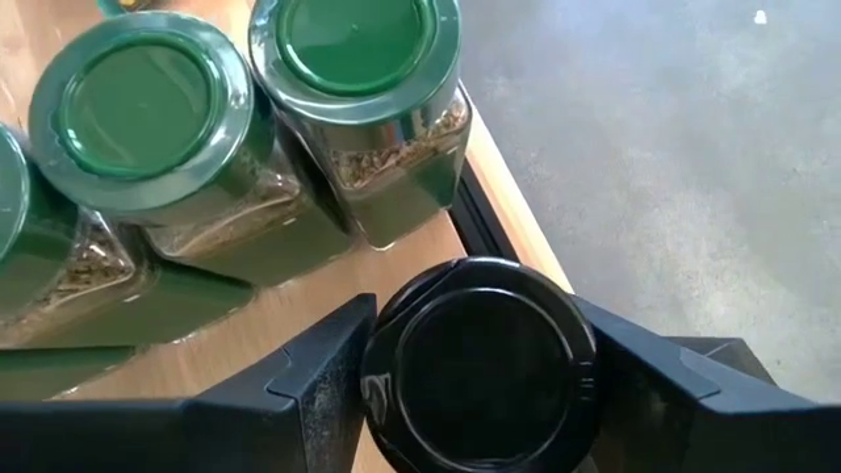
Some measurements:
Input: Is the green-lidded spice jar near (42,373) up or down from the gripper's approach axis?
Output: Down.
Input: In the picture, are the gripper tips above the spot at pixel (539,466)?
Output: Yes.
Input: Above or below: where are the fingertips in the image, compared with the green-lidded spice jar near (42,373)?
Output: Above.
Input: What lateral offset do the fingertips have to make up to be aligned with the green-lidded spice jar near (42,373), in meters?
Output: 0.134 meters to the left.
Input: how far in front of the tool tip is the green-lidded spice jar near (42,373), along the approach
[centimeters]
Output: 1.6 centimeters.
